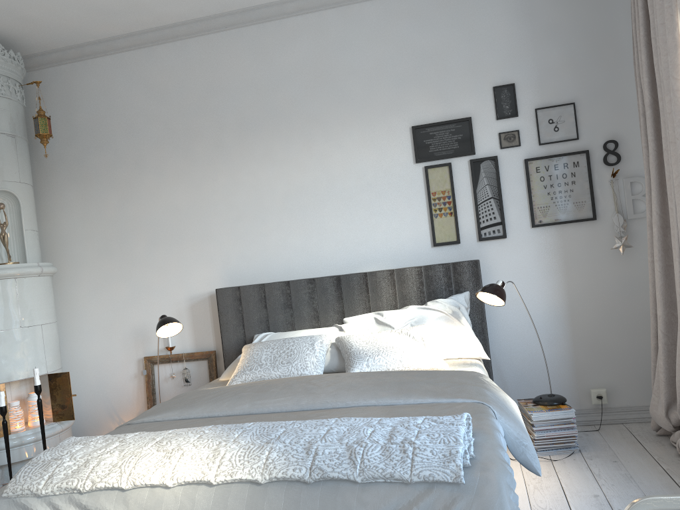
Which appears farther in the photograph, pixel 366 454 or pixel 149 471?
pixel 149 471

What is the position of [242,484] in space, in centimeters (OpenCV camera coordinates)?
(-28, 62, 168)

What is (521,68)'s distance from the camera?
11.6 feet

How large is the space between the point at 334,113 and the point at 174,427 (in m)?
2.28

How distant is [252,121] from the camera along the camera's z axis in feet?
12.8

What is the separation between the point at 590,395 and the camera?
3.51 meters

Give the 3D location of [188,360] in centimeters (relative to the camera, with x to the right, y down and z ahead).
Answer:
(-104, 64, 402)

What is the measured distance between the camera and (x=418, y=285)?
3.54 metres

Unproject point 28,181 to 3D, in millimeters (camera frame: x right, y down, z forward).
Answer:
(-2064, -557, 3897)

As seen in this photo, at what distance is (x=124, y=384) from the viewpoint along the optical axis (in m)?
4.15

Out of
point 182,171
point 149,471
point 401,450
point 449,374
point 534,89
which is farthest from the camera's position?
point 182,171

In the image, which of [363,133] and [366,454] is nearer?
[366,454]

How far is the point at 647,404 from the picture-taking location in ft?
11.3

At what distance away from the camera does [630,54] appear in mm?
3417

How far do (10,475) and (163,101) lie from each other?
2.51 meters

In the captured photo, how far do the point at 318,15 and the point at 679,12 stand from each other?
6.94ft

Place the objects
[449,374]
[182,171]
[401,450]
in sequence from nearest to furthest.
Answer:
[401,450]
[449,374]
[182,171]

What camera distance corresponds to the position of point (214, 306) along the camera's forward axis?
4.00 meters

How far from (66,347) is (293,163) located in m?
2.12

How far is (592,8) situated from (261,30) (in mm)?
2041

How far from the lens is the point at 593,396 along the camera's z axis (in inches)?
137

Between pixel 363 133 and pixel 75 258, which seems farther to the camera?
pixel 75 258

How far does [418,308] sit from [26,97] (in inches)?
126
